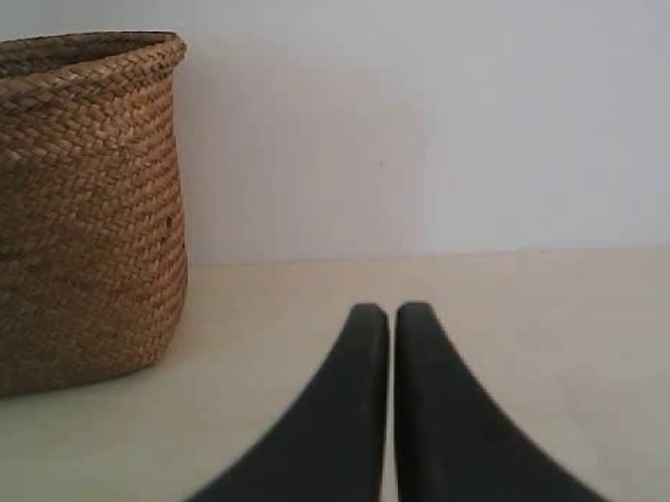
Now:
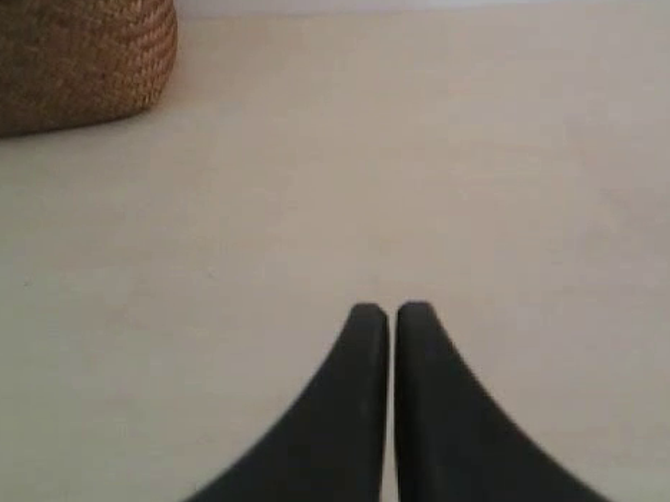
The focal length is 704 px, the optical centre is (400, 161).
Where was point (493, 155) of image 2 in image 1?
hidden
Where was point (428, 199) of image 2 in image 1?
hidden
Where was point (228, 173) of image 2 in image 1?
[228, 434]
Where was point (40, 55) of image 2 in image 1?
[59, 316]
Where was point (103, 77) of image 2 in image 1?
[115, 335]
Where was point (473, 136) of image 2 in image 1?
hidden
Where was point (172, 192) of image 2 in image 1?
[171, 456]
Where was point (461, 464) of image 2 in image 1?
on the gripper
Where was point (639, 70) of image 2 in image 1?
[626, 320]
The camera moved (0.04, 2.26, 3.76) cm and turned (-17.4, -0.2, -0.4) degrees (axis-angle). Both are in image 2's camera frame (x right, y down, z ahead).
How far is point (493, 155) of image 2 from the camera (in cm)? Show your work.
Match in image 1: hidden, so can't triangulate
Depth by eye ≈ 45.6 cm
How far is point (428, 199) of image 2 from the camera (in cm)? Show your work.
Match in image 1: hidden, so can't triangulate
Depth by eye ≈ 42.2 cm
